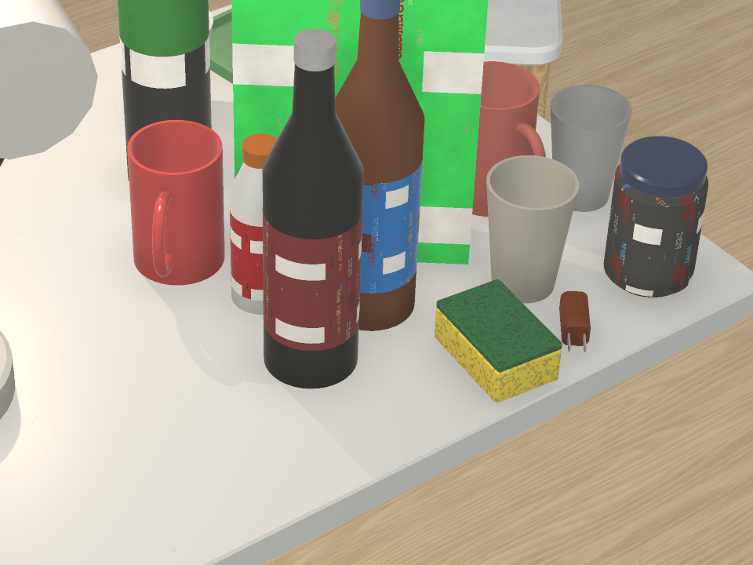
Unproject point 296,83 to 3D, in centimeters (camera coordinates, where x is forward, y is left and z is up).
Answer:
(146.5, 5.8, 14.3)

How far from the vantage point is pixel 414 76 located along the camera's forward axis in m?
1.619

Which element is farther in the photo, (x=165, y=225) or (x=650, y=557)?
(x=650, y=557)

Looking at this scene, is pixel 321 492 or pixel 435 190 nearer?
pixel 321 492

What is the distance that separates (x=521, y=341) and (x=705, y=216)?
1.753 m

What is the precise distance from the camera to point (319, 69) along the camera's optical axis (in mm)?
1449

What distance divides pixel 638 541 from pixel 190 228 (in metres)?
1.236

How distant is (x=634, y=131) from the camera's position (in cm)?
347.9

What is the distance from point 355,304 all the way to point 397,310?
85mm

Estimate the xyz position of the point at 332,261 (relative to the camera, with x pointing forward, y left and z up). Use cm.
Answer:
(153.4, 3.3, 1.6)

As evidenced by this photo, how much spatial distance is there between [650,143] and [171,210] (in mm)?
399

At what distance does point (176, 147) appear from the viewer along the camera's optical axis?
5.601 feet

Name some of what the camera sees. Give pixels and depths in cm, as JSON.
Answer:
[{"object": "sponge", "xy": [497, 340], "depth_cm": 160.2}, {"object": "plug", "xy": [574, 318], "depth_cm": 164.7}]

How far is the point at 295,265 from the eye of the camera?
1.534m

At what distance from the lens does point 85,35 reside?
366.2cm

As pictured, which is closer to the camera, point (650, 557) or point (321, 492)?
point (321, 492)

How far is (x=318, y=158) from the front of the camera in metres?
1.485

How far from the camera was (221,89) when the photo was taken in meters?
1.936
